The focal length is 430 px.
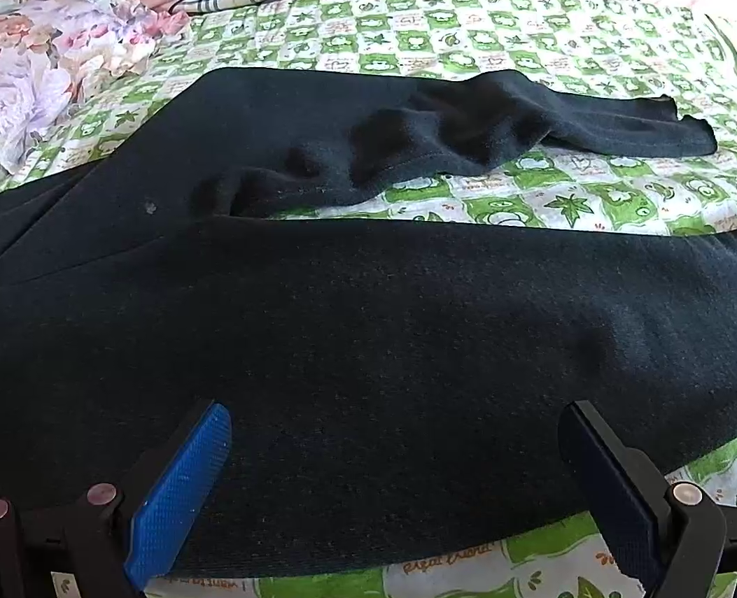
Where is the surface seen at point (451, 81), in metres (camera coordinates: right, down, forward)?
(0.067, -0.179, 0.321)

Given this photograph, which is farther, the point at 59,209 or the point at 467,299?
the point at 59,209

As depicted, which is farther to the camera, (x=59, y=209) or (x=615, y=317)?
(x=59, y=209)

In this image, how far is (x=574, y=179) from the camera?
247 millimetres

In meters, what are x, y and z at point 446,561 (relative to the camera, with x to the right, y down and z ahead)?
(0.024, 0.083, 0.117)

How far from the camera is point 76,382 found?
0.516 ft

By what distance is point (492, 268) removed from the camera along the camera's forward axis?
0.613 ft

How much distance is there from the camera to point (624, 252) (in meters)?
0.193

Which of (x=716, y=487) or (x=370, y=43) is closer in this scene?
(x=716, y=487)

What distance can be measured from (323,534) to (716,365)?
0.586 ft

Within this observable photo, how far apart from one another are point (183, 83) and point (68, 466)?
1.283 ft

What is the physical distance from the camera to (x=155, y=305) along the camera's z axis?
18.3cm

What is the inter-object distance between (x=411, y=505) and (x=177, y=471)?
7.8 centimetres

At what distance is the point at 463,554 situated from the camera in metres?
0.118

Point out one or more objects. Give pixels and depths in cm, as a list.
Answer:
- pants (375, 331): 17.1 cm

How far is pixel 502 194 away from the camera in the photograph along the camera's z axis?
24.4cm

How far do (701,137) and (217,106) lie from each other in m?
0.388

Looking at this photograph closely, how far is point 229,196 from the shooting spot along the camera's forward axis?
237 millimetres
